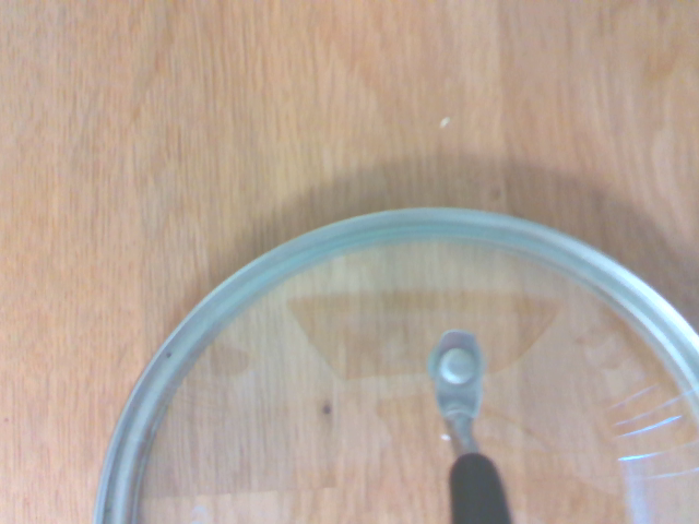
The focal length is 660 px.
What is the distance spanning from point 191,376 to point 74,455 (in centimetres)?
3.8

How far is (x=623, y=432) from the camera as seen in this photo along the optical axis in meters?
0.184

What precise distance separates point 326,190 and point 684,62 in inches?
4.23

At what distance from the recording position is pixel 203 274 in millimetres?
184

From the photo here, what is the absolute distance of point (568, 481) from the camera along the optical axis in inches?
7.25

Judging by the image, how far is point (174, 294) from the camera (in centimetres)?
18.4

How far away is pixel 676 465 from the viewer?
184mm

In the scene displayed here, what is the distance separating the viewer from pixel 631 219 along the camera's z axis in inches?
7.37

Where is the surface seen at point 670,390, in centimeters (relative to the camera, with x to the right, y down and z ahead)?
(8.8, 3.7, 18.5)

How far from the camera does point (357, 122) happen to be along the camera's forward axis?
186 millimetres

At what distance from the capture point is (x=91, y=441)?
18.2 cm

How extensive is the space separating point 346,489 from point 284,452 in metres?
0.020

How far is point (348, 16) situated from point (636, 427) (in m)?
0.139

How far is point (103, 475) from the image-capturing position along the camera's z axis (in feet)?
0.589

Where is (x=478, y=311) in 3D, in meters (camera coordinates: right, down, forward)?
(0.036, 0.016, 0.184)

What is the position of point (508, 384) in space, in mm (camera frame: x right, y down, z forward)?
(44, 36, 184)

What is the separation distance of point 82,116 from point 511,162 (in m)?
0.120

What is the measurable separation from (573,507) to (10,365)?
0.160m
